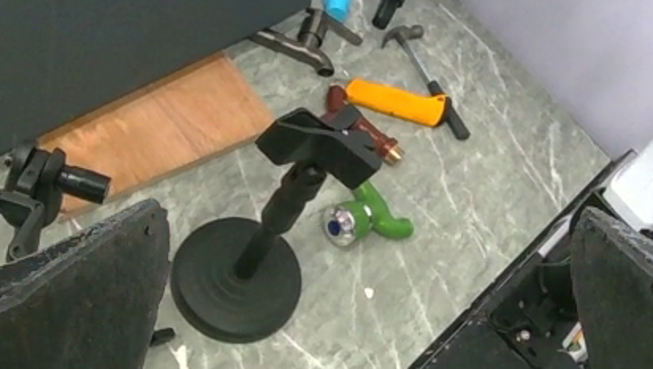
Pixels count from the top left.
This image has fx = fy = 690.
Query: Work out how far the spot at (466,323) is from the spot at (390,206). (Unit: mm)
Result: 138 mm
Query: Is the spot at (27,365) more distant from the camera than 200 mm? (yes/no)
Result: No
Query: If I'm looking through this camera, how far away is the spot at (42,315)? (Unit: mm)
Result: 100 mm or so.
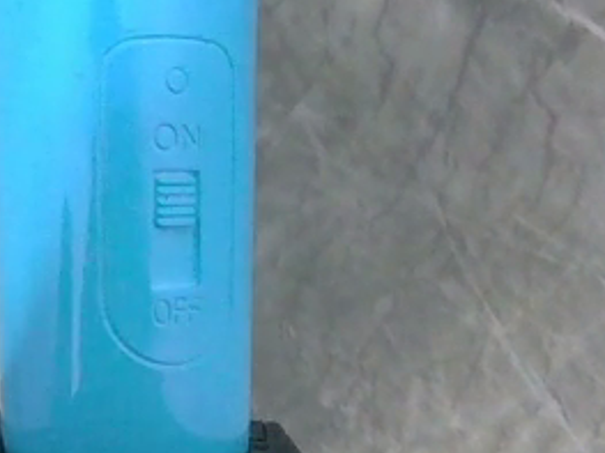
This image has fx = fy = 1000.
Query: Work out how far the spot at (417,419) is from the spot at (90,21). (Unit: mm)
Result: 110 mm
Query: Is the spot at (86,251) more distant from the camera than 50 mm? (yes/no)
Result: Yes
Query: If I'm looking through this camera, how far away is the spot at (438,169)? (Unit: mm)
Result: 192 mm or so.
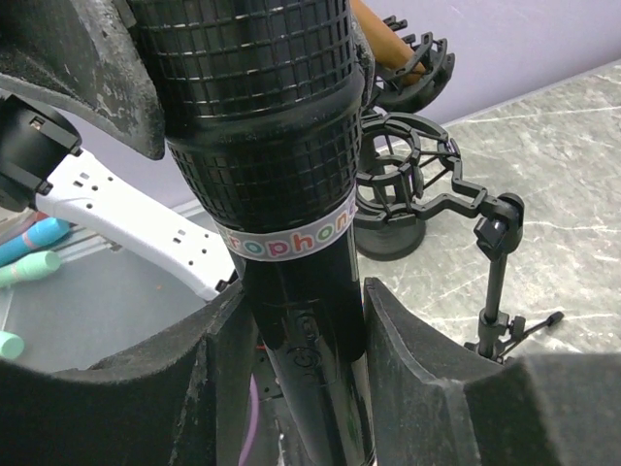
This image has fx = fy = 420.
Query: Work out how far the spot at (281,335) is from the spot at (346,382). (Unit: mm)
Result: 32 mm
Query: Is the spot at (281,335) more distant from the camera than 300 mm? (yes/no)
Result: No
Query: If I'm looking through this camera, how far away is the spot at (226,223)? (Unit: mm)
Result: 103 mm or so.
